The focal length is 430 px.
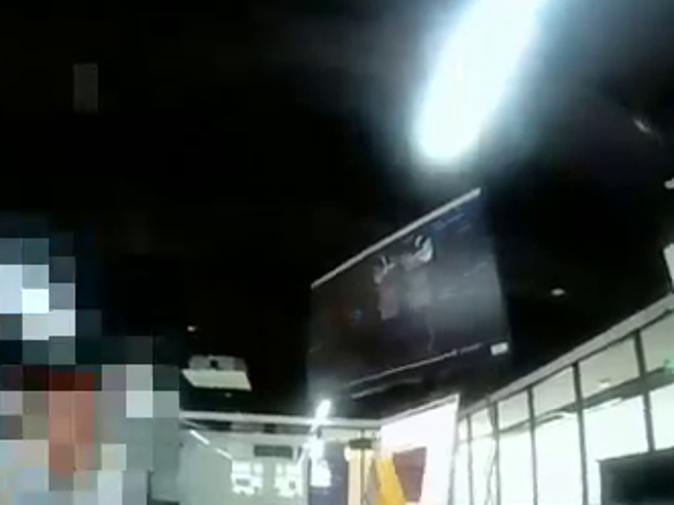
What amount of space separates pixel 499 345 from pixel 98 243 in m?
3.252

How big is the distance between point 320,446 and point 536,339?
2.792 metres

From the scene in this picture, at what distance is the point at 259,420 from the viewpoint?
4.800 metres

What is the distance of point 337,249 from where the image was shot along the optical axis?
10.406 feet

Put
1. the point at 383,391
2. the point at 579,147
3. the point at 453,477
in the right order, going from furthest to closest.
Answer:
the point at 579,147
the point at 383,391
the point at 453,477

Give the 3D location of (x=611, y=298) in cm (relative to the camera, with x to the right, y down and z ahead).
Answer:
(244.3, 26.3, 330.8)

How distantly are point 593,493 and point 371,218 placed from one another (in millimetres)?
3524

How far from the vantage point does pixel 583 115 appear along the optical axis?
6.738 ft

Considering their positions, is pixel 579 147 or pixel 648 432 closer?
pixel 579 147

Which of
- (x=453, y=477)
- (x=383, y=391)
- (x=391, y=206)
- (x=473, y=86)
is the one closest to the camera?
(x=453, y=477)

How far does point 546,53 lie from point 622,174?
3.304 feet

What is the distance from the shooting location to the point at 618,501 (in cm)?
271.6

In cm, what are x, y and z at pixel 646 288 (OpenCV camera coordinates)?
(267.1, 12.1, 308.1)

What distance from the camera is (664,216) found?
2.445m

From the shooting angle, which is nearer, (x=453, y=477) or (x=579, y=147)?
(x=453, y=477)

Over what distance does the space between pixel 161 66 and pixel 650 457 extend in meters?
4.384

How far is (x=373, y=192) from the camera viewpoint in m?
2.735

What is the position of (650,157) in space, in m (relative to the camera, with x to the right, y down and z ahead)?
(1.860, -0.754, 2.137)

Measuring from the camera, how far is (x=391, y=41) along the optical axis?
1.929 metres

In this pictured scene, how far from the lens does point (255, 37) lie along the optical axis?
1.941 metres

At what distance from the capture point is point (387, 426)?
3.135 ft

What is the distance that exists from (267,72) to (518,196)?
5.506 ft
